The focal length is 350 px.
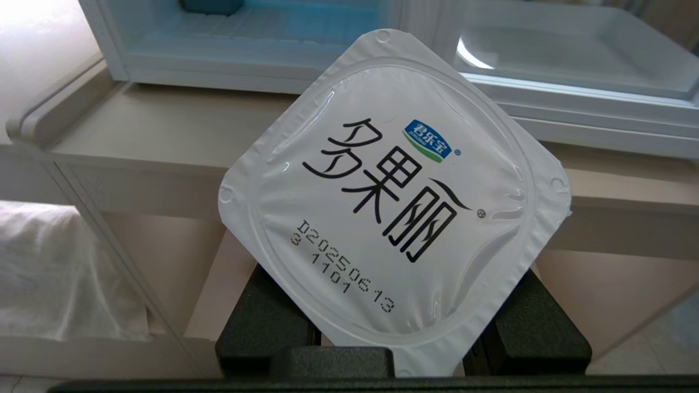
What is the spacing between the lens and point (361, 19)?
538 mm

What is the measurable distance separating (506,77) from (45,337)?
3.213 feet

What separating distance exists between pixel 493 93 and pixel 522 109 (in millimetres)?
38

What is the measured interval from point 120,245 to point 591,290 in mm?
845

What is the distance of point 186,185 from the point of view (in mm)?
400

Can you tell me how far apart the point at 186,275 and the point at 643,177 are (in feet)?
2.51

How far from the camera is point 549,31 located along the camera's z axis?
681 millimetres

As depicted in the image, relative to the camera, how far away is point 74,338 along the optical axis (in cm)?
74.5

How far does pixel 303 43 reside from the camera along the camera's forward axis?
47.3 centimetres

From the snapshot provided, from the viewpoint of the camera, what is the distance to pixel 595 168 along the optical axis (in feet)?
1.33

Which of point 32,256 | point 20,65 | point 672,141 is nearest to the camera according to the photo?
point 672,141

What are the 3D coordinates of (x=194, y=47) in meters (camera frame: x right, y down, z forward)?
(-0.197, -0.192, 0.452)

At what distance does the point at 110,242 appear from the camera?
0.52 metres

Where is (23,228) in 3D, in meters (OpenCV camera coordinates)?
(-0.636, 0.058, 0.693)

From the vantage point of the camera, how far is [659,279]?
21.86 inches

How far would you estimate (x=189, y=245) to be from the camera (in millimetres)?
731

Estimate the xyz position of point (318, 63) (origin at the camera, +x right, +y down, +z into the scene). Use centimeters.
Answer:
(-3.9, -16.6, 43.9)

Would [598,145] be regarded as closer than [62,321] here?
Yes

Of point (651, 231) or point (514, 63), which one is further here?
point (514, 63)

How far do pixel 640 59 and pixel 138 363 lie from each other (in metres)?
1.18

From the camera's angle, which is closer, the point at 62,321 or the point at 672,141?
the point at 672,141

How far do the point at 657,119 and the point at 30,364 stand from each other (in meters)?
1.33

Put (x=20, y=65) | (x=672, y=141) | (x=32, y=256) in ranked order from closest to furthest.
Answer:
(x=672, y=141), (x=20, y=65), (x=32, y=256)
